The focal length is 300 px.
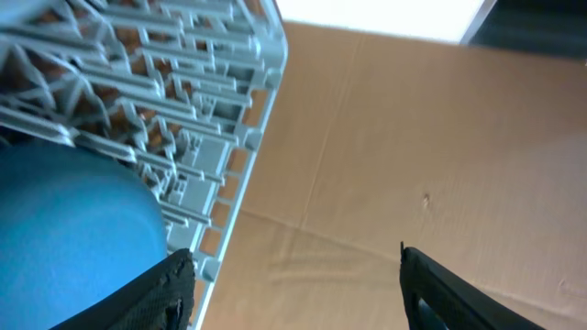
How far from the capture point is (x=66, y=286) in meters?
0.184

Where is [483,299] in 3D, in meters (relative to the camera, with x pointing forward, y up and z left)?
(0.062, -0.029, -0.041)

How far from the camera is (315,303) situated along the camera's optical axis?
523 mm

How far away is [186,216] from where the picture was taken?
0.379 m

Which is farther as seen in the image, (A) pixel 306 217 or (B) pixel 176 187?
(A) pixel 306 217

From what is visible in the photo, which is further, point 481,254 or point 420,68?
point 420,68

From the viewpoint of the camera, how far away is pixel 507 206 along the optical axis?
489 mm

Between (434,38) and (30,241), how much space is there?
63.4 cm

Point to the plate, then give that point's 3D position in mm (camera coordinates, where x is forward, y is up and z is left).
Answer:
(63, 220), at (180, -35, 139)

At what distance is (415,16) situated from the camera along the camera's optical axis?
51.0cm

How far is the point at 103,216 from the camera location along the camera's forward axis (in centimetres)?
20.7

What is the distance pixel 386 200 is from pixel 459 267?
6.15 inches

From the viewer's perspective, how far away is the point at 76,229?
0.188 m

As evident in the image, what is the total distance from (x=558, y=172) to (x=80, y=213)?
2.118ft

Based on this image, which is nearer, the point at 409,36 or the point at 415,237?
the point at 415,237

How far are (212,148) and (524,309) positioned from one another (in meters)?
0.533

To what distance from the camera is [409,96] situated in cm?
56.0

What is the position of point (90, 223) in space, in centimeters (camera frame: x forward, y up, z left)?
(19.7, -4.0, 13.4)
